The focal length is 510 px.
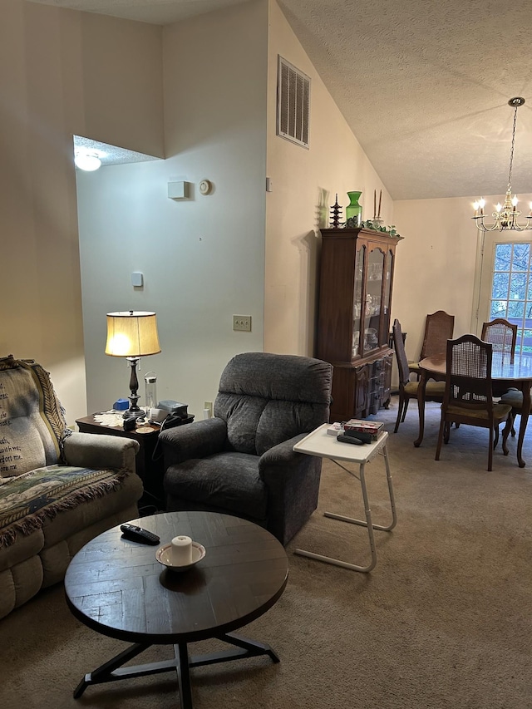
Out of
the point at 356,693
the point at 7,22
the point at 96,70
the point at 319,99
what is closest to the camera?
the point at 356,693

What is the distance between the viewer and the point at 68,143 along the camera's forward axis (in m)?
3.24

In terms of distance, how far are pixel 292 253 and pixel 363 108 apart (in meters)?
1.59

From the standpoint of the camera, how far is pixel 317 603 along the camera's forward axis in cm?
225

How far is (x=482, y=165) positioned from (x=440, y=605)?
4.47 m

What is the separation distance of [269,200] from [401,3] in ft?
4.84

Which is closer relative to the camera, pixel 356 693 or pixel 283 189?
pixel 356 693

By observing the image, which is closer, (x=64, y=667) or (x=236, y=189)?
(x=64, y=667)

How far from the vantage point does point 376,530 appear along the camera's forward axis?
9.49 feet

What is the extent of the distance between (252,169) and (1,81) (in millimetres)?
1597

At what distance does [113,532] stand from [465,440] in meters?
3.49

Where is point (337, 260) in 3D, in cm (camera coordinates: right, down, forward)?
(62, -82, 447)

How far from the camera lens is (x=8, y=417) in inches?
103

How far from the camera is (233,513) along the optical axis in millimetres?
2635

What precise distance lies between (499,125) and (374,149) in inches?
46.4

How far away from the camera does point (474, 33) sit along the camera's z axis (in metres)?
3.47

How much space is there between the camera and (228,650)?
1956mm

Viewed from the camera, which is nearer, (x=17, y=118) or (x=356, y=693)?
(x=356, y=693)

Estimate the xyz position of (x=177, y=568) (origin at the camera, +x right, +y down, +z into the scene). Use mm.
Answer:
(-290, 700, 1681)

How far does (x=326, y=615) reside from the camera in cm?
218

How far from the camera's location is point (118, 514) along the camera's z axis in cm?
263

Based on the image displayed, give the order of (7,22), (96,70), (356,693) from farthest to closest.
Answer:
(96,70)
(7,22)
(356,693)

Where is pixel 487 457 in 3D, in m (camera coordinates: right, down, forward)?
(1.79, 0.83, 4.14)
